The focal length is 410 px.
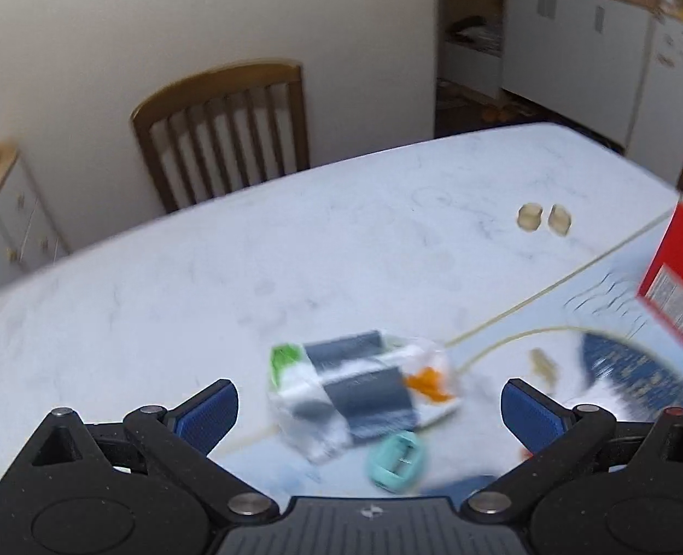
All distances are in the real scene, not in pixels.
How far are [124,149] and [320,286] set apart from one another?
884 millimetres

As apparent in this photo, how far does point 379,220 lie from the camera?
16.43 inches

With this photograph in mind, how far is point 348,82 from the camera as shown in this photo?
45.08 inches

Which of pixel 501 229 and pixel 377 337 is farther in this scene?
pixel 501 229

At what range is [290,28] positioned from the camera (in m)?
0.962

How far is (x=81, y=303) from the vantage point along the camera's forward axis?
36.4 cm

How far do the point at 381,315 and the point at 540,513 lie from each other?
0.273m

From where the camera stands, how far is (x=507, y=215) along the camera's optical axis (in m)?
0.409

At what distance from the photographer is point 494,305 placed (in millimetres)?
321

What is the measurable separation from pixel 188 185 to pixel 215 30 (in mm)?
416

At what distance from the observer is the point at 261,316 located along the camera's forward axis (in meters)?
0.335

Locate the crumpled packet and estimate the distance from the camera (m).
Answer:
(361, 394), 0.230 m

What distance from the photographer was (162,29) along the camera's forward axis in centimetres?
80.7

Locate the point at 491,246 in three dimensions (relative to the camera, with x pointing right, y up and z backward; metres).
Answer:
(0.144, 0.030, -0.375)

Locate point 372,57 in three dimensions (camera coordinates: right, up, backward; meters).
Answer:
(0.086, 0.676, -1.124)

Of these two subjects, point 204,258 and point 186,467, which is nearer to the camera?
point 186,467

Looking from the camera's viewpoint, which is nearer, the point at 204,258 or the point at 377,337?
the point at 377,337

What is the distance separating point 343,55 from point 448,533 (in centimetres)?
124.3
